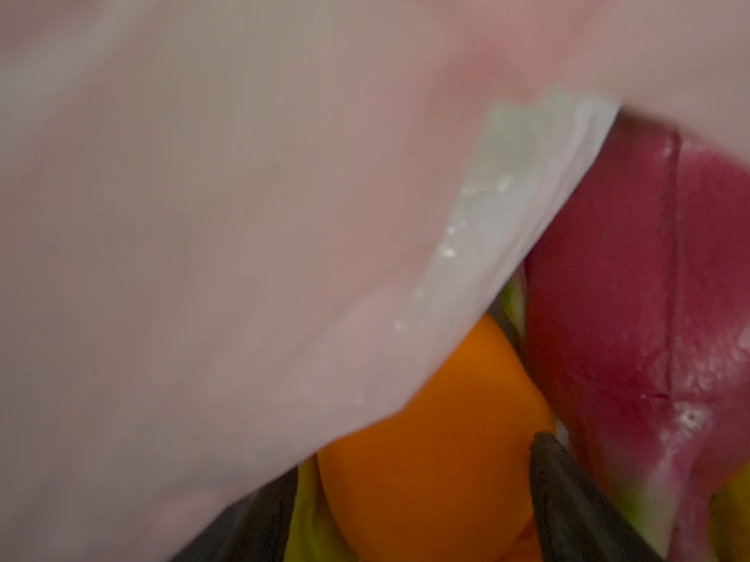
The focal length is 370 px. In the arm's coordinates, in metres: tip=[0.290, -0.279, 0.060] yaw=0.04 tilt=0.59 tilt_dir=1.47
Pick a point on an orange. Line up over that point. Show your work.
Orange: at (424, 480)
Where the gripper would land: (409, 456)
Offset right in the image ≈ 0.005 m
Offset up in the image ≈ -0.006 m
Image right, in the arm's axes = (cos(yaw), sin(yaw)) = (cos(0.04), sin(0.04)) = (0.999, 0.040)
Image up, in the arm's axes = (-sin(yaw), cos(yaw)) = (-0.040, 0.999)
Move = offset right × image right + offset up × image up = 0.005 × (0.999, 0.040) + (-0.006) × (-0.040, 0.999) = (0.005, -0.006) m
Target = tip + move = (0.290, -0.279) + (0.005, -0.006) = (0.295, -0.285) m
Length of the move = √(0.005² + (-0.006)²) = 0.008 m
Lined up before moving (within 0.02 m)? 0.008 < 0.02, so yes
